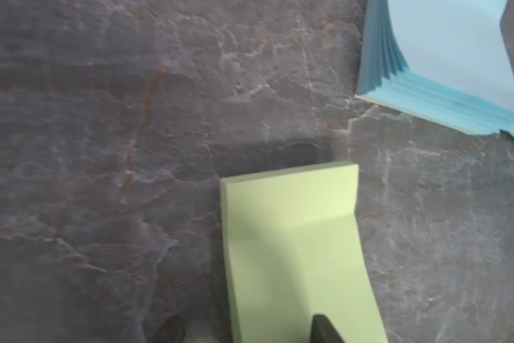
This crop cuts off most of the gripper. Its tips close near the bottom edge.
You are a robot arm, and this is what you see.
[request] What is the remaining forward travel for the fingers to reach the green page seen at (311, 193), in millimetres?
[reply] About 26 millimetres
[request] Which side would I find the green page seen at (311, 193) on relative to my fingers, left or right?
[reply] Right
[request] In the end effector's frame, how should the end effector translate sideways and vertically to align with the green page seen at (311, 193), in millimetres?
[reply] Right 25 millimetres, up 33 millimetres
